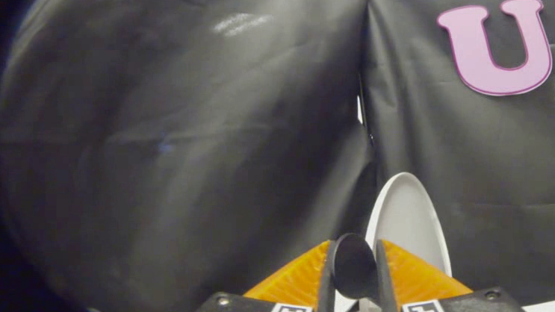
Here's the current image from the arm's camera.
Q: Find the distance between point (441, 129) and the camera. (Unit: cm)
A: approx. 44.6 centimetres
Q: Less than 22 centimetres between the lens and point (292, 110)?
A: no
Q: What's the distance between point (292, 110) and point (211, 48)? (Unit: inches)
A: approx. 8.1 inches
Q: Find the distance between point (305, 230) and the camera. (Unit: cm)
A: approx. 40.7 centimetres
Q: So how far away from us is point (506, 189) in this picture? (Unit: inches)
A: approx. 13.0 inches
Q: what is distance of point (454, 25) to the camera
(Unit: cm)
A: approx. 39.7 centimetres
